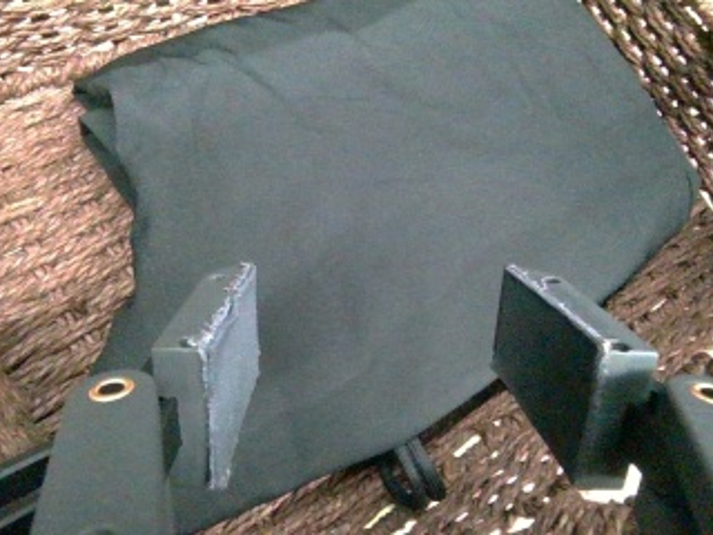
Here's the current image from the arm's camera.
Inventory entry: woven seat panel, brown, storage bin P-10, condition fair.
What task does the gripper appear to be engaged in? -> Apparently picking up or handling fabric.
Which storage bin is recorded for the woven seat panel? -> P-10
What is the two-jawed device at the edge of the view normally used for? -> Grasping and holding objects.
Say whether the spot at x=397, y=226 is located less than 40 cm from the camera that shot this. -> Yes
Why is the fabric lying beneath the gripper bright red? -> It is dark grey-green, not red.
